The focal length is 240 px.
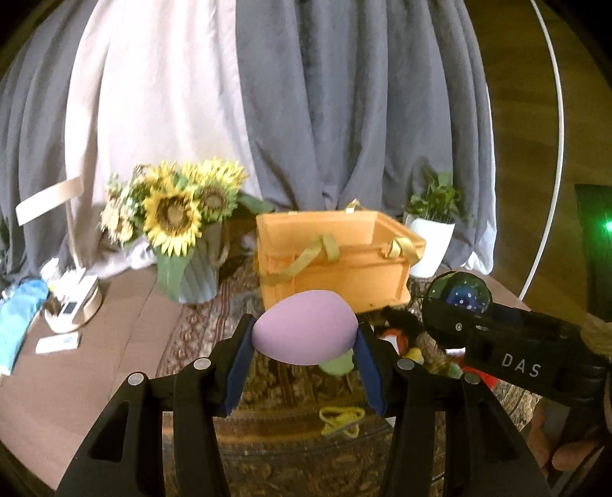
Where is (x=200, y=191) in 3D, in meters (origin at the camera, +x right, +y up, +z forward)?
(-0.150, 0.099, 0.309)

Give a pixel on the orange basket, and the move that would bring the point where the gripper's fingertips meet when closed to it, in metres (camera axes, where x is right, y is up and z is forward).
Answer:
(337, 267), offset (0.053, 0.022, 0.234)

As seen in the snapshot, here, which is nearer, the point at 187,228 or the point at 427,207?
the point at 187,228

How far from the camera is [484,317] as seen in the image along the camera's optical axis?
10.0cm

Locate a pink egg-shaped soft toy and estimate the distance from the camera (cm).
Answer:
(303, 330), 10.4 cm

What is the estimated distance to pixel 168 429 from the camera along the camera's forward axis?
201 millimetres

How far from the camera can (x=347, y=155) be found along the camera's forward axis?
1.781 ft

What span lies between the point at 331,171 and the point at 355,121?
0.477 ft

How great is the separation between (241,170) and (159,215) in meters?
0.188

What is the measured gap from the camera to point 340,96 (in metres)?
0.462

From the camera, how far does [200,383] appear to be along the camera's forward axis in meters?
0.063

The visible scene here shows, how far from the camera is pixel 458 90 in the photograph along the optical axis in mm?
389

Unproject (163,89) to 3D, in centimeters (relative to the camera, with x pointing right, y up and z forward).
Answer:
(-30.7, 37.5, 34.6)

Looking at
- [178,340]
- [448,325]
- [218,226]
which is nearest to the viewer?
[448,325]

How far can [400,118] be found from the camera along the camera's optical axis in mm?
511

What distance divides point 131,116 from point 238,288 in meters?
0.470

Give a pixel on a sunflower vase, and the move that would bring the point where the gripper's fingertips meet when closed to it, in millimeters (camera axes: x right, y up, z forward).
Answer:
(183,244), offset (-166, 55, 166)

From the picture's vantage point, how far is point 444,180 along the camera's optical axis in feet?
1.665

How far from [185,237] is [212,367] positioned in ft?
0.870

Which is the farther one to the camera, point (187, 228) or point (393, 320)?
point (393, 320)
